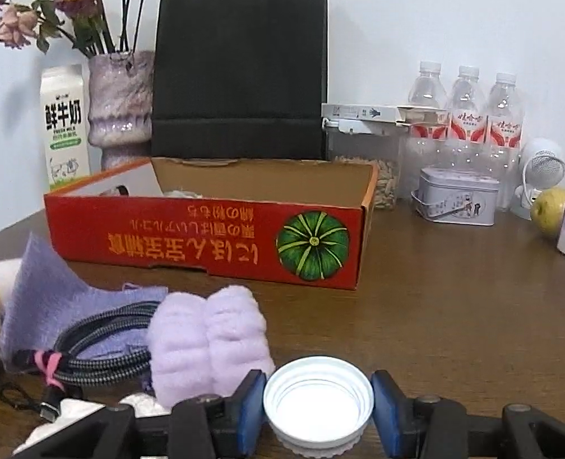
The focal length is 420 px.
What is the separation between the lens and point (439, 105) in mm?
594

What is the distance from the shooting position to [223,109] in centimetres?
57.0

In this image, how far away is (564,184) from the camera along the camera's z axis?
554 millimetres

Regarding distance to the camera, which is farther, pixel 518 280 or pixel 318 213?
pixel 518 280

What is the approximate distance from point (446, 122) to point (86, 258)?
20.23 inches

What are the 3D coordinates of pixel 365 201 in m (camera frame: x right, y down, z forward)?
(0.066, -0.023, 0.331)

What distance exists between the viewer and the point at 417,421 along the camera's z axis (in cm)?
9.2

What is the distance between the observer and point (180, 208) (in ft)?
1.139

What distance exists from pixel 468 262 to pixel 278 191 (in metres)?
0.267

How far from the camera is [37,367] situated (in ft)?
0.692

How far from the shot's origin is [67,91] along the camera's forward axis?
56.1cm

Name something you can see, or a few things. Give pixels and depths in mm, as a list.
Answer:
- red cardboard box [211, 241]: 352 mm
- white bottle cap [318, 408]: 118 mm

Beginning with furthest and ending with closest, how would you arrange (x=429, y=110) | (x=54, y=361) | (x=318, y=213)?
1. (x=429, y=110)
2. (x=318, y=213)
3. (x=54, y=361)

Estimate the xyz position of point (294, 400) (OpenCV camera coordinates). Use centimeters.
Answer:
(0.3, 5.3, 12.1)

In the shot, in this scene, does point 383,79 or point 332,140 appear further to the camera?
point 383,79

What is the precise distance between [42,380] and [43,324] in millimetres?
50

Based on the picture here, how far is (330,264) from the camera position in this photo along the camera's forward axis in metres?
0.331

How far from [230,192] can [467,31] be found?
452 mm
